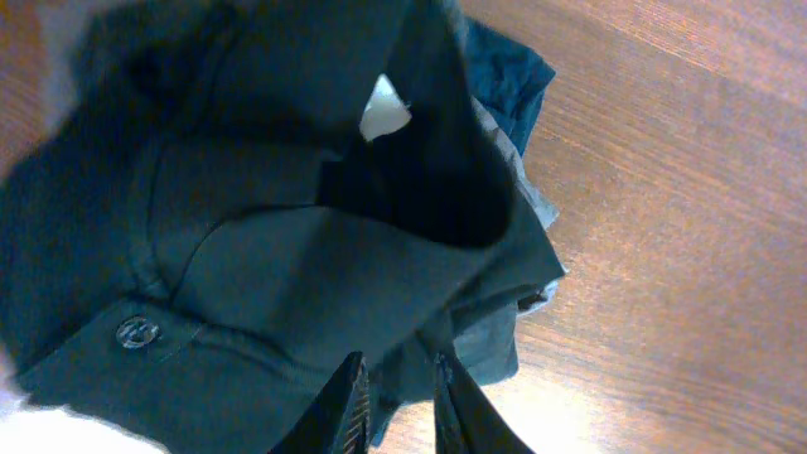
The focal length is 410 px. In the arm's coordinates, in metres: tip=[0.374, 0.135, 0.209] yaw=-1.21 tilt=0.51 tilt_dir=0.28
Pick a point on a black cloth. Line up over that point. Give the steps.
Black cloth: at (174, 228)
Where the gripper would land: (395, 330)
Offset right in the picture ≈ -0.079 m
Offset up in the picture ≈ 0.034 m
Picture right, in the arm's axes = (cos(yaw), sin(yaw)) = (cos(-1.21), sin(-1.21)) = (0.353, -0.936)
Picture up, in the arm's axes = (-sin(yaw), cos(yaw)) = (0.936, 0.353)
Move = offset right * picture right + offset up * picture up = -0.079 * (0.353, -0.936) + 0.034 * (0.936, 0.353) = (0.004, 0.086) m
Target = tip + move = (0.374, 0.135) + (0.004, 0.086) = (0.378, 0.221) m
Distance to move = sqrt(0.004^2 + 0.086^2) = 0.086 m
Lined up to begin with (within 0.02 m)? 0.086 >= 0.02, so no
